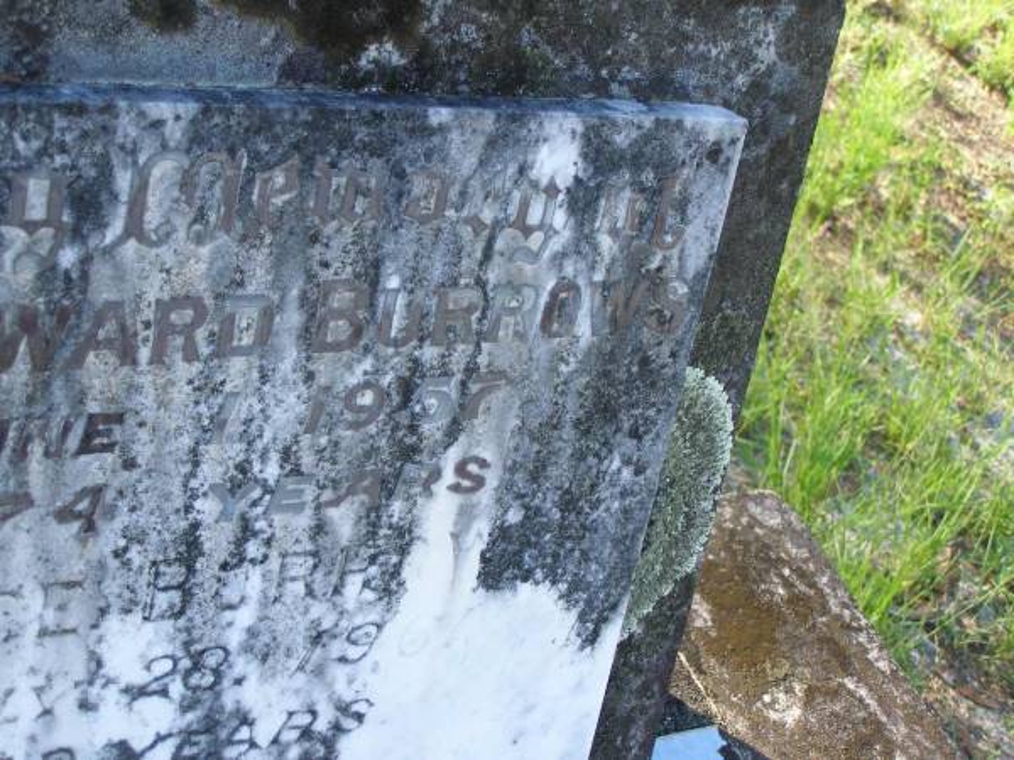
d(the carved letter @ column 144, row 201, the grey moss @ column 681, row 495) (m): 0.38
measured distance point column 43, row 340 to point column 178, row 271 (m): 0.06
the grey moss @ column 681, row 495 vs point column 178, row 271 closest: point column 178, row 271
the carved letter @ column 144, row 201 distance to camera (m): 0.82
